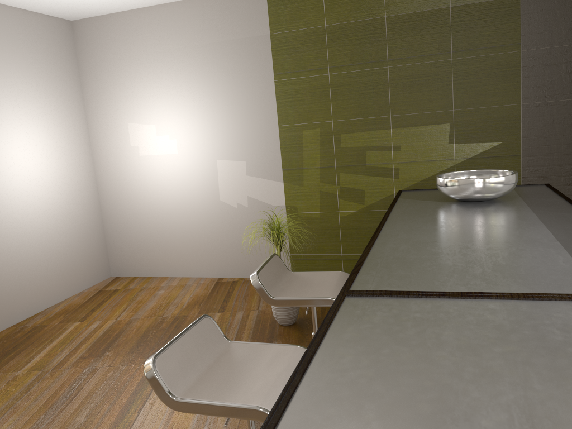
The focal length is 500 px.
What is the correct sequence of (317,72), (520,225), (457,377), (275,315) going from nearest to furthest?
(457,377) → (520,225) → (275,315) → (317,72)

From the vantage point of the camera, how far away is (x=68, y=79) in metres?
5.04

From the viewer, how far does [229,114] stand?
4788mm

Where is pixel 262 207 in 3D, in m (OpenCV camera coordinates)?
(-0.23, -0.07, 4.88)

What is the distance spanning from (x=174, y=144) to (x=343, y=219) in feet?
6.18

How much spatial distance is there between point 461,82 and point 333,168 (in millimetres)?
1310

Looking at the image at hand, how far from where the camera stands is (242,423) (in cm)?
257

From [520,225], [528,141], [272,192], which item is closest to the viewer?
[520,225]

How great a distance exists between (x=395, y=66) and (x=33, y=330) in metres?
3.79

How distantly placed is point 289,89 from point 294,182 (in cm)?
87

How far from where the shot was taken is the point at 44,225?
4.69 meters

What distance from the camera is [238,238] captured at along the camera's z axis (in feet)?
16.5

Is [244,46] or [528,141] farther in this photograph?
[244,46]

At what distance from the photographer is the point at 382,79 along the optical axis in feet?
14.1

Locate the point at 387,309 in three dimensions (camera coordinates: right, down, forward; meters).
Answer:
(0.20, 0.18, 0.96)

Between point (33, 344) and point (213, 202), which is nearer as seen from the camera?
point (33, 344)

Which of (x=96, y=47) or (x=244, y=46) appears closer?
(x=244, y=46)

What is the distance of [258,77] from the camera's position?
4.63 meters

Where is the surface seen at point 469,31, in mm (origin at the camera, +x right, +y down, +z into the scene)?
(1491, -1491, 4024)

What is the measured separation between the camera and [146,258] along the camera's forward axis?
5405mm

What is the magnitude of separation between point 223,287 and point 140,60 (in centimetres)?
241

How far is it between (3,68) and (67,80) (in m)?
0.77

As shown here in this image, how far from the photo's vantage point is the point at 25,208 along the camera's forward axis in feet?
14.7
